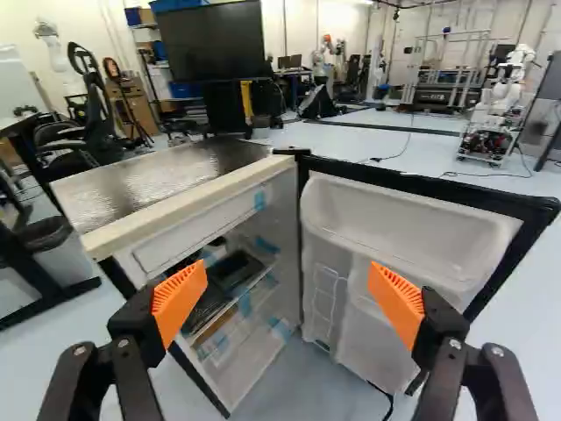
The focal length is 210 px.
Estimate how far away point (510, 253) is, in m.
0.345
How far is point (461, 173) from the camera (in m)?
2.273
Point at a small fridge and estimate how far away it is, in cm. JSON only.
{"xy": [166, 180], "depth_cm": 43.2}
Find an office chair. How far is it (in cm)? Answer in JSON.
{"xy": [74, 136], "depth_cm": 128.8}
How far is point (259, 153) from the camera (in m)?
0.550
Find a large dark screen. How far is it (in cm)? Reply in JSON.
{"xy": [213, 45], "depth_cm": 327.3}
